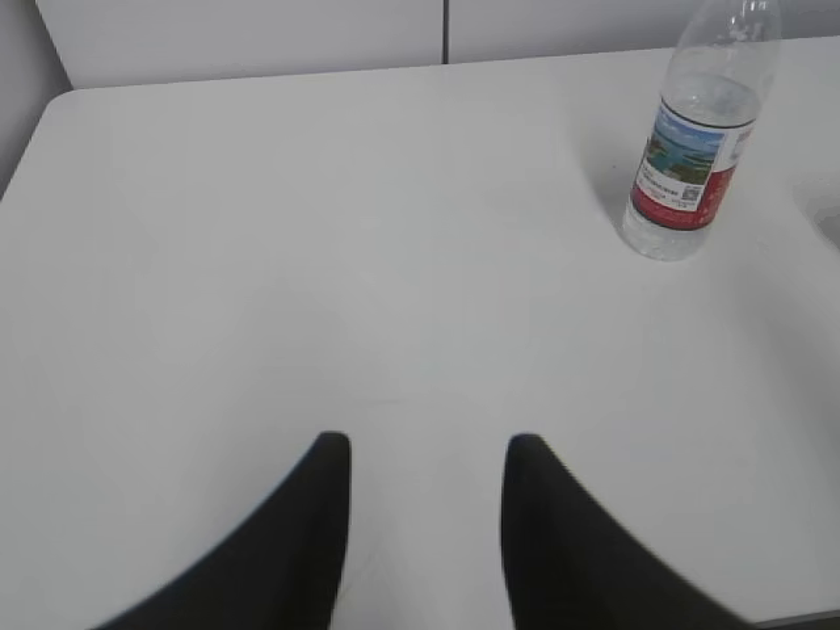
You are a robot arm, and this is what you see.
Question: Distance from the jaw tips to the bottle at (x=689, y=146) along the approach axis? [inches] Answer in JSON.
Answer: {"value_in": 12.5}

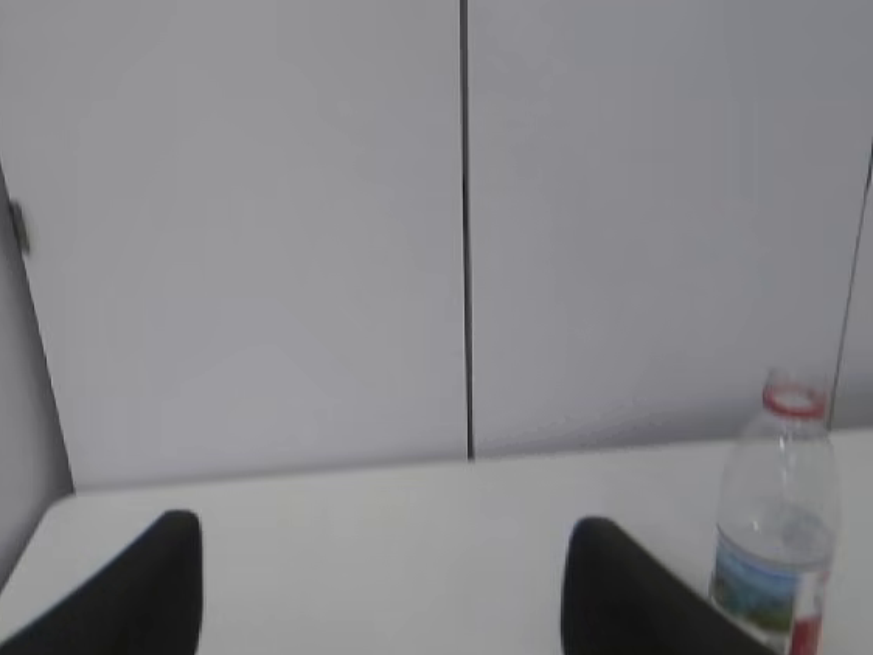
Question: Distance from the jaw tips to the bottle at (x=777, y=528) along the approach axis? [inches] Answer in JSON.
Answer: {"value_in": 10.1}

